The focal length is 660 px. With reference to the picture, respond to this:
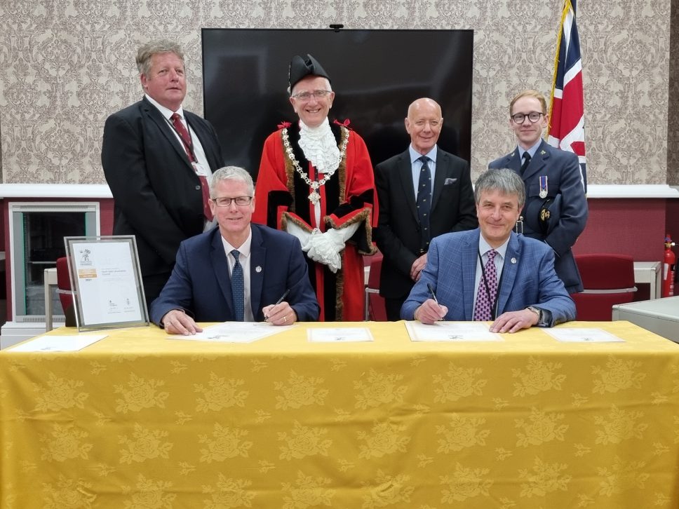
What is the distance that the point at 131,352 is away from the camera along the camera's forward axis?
1695 millimetres

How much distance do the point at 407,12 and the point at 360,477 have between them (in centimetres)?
391

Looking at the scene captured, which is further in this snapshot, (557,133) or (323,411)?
(557,133)

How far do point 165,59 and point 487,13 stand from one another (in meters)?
2.94

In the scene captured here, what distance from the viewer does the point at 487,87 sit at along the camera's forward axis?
15.8ft

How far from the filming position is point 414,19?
15.7ft

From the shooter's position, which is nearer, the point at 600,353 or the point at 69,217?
the point at 600,353

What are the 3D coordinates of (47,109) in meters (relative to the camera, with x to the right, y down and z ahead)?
(-2.10, -1.04, 4.76)

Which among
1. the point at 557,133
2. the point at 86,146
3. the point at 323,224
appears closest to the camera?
the point at 323,224

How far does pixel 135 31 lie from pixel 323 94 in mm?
2604

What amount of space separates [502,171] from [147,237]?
1.33 m

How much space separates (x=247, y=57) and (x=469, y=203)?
2405 mm

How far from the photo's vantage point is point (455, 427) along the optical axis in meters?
1.66

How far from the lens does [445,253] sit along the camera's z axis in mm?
2244

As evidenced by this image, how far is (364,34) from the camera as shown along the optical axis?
468cm

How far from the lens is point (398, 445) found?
1.65 m

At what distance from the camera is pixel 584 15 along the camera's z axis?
15.6 feet

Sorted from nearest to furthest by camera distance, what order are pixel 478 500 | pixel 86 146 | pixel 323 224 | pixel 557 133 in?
pixel 478 500
pixel 323 224
pixel 557 133
pixel 86 146

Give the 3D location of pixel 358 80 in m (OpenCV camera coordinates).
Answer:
(0.13, -1.24, 4.73)

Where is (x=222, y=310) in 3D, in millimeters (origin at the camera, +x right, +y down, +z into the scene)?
(-389, 185, 2196)

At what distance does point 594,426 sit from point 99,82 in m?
4.22

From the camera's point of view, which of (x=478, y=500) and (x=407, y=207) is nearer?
(x=478, y=500)

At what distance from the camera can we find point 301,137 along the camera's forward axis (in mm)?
2783
